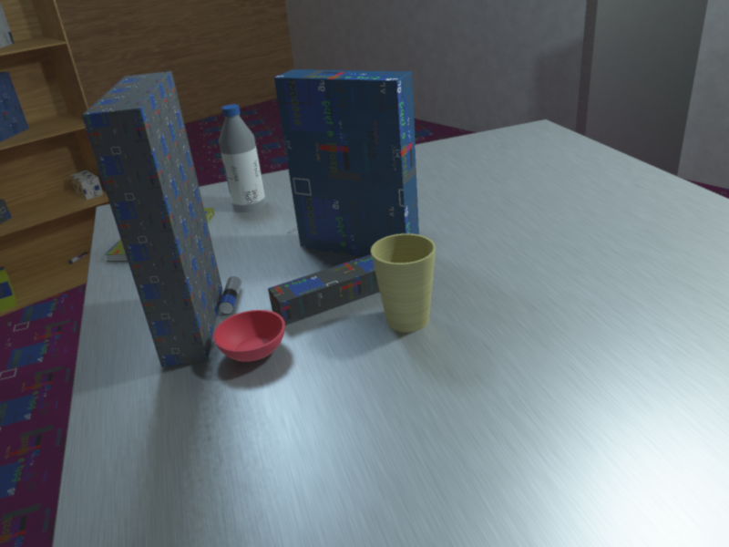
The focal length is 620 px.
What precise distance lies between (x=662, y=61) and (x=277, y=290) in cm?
188.6

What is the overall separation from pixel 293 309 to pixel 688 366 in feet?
1.557

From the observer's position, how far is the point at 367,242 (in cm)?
95.1

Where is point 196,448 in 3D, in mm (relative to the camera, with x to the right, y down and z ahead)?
(-174, 181, 642)

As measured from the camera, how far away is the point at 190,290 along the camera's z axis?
0.727m

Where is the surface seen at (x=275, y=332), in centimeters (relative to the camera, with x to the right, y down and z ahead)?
(-11.3, 7.5, 79.0)

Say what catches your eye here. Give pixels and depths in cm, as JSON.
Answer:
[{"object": "cup", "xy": [405, 279], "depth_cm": 73.7}, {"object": "bottle", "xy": [241, 162], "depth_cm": 111.5}, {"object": "battery", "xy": [230, 295], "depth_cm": 86.4}, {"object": "box", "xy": [349, 156], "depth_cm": 89.0}]

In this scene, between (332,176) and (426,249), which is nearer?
(426,249)

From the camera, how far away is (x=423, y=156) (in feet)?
4.409

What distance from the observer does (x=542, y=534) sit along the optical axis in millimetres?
520

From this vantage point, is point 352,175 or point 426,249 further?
point 352,175

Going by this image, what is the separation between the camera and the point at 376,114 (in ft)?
2.748

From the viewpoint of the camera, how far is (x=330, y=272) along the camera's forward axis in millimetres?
863

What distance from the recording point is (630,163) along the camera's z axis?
1207 mm

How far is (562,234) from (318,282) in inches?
15.98

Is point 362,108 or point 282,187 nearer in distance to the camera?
point 362,108

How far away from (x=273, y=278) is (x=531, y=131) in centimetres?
78.8

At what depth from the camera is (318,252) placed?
998 millimetres
